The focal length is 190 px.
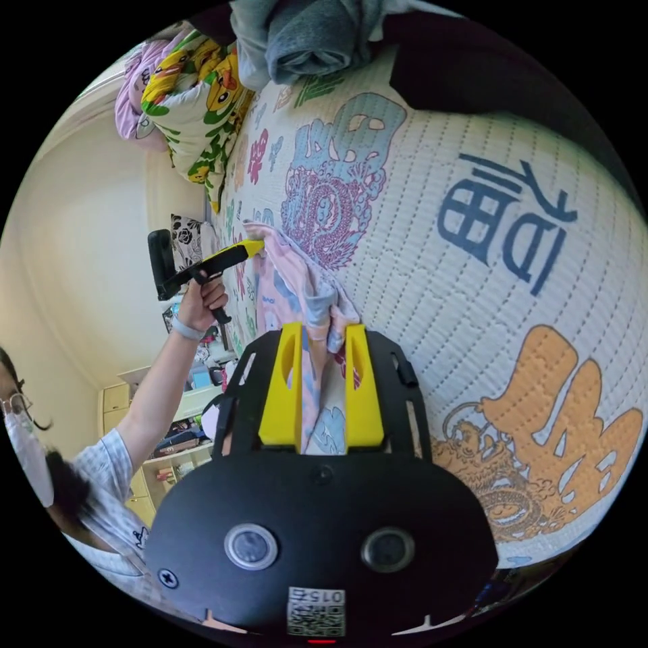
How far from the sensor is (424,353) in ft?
0.335

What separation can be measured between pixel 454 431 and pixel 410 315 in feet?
0.255

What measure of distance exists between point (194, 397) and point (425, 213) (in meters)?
2.869

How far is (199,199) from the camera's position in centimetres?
109.8

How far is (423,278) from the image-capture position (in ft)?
0.308

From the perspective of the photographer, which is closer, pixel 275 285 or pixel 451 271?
pixel 451 271

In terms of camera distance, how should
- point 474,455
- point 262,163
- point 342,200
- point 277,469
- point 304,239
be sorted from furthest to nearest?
1. point 262,163
2. point 304,239
3. point 342,200
4. point 474,455
5. point 277,469

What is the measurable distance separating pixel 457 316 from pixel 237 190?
579 millimetres

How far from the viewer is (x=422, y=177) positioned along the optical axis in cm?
7.6

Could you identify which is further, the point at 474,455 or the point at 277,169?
the point at 277,169

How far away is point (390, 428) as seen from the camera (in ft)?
0.205

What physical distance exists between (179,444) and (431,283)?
299.7 cm

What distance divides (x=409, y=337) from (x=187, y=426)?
9.577 feet

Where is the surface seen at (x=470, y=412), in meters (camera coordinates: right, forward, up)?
(0.080, 0.081, -0.046)

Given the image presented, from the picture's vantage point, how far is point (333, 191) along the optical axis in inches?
5.22

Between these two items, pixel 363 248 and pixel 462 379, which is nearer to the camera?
pixel 462 379

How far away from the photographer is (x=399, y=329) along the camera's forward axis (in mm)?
114

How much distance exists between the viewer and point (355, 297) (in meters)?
0.142

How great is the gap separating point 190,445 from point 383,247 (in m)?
2.882

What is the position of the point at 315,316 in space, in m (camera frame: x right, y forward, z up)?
(-0.008, 0.138, 0.009)

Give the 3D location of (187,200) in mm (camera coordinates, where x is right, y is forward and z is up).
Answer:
(-1079, 1048, 998)

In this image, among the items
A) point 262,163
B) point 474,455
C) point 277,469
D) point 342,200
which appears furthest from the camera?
point 262,163

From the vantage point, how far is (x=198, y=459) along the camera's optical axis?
191.3cm
